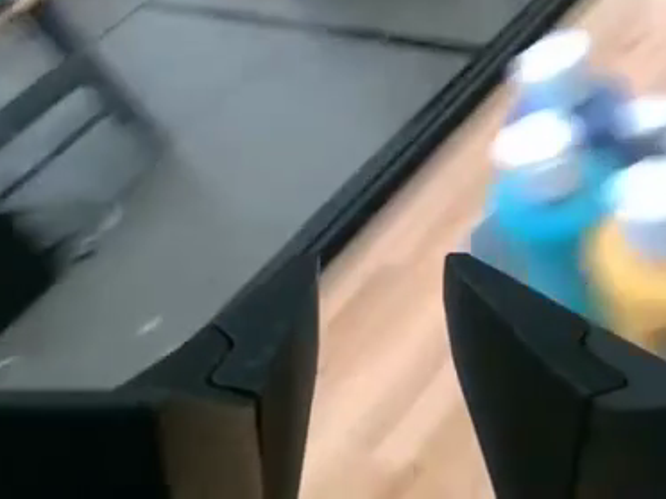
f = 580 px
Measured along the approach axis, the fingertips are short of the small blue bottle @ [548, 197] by four inches.
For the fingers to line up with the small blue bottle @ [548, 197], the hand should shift three inches right.
